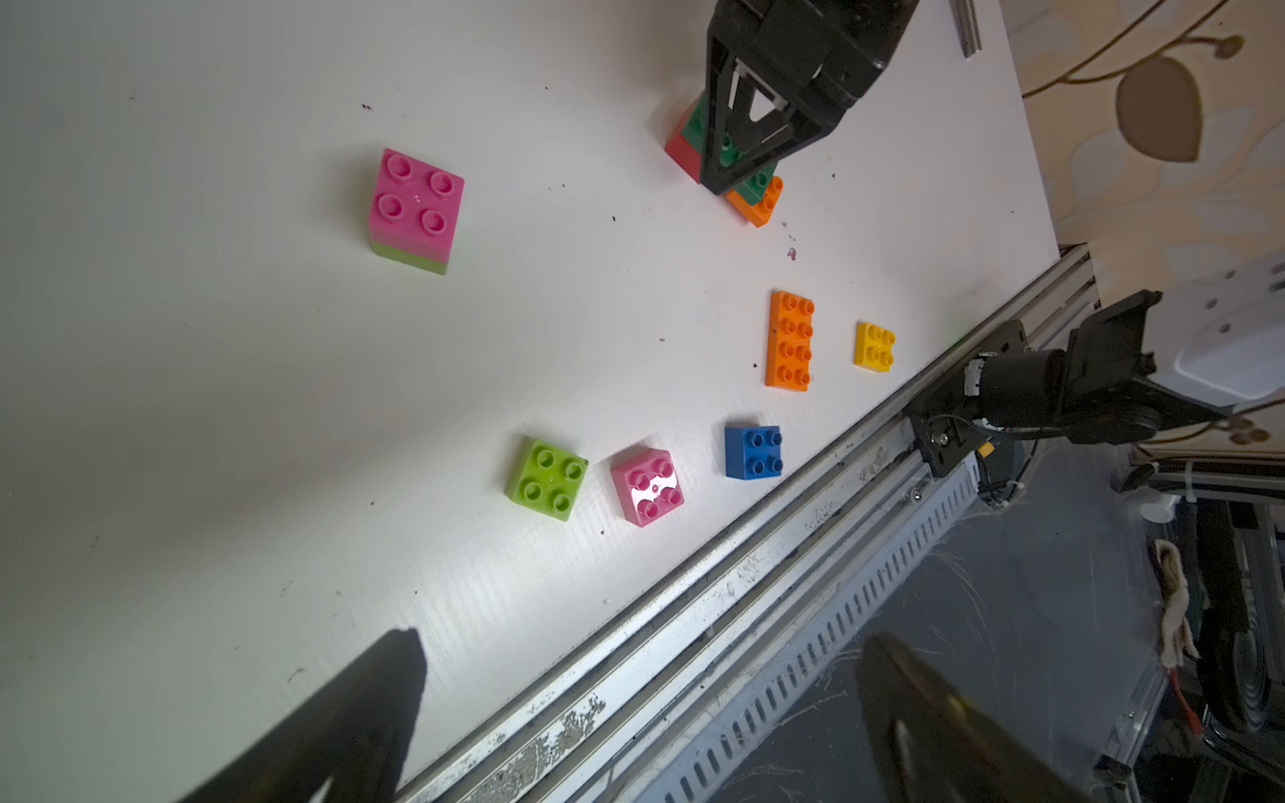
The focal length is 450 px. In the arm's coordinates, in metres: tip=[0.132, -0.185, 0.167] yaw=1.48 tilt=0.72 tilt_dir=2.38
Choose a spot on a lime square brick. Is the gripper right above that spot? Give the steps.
Lime square brick: at (551, 470)
Going straight down, the gripper lands at: (495, 526)
Offset right in the image: about 0.024 m
Offset up in the image: about 0.027 m
Image right, in the arm's axes = (cos(yaw), sin(yaw)) = (cos(1.48), sin(1.48)) = (0.091, 0.996)
Image up, in the arm's axes = (-sin(yaw), cos(yaw)) = (-0.996, 0.091)
Move = offset right * image right + offset up * image up = 0.024 * (0.091, 0.996) + 0.027 * (-0.996, 0.091) = (-0.025, 0.026) m
Goal = tip + move = (0.132, -0.185) + (-0.025, 0.026) = (0.107, -0.159) m
Distance to move = sqrt((-0.025)^2 + 0.026^2) = 0.036 m
Lined up (within 0.02 m)? 0.036 >= 0.02, so no
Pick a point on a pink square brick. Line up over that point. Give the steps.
Pink square brick: at (417, 191)
Going straight down, the gripper lands at: (495, 526)
Offset right in the image: about -0.042 m
Offset up in the image: about 0.140 m
Image right, in the arm's axes = (cos(yaw), sin(yaw)) = (cos(1.48), sin(1.48)) = (0.091, 0.996)
Image up, in the arm's axes = (-sin(yaw), cos(yaw)) = (-0.996, 0.091)
Move = offset right * image right + offset up * image up = -0.042 * (0.091, 0.996) + 0.140 * (-0.996, 0.091) = (-0.143, -0.029) m
Goal = tip + move = (0.132, -0.185) + (-0.143, -0.029) = (-0.011, -0.214) m
Distance to move = sqrt((-0.143)^2 + (-0.029)^2) = 0.146 m
Lined up before moving (within 0.02 m)? 0.146 >= 0.02, so no
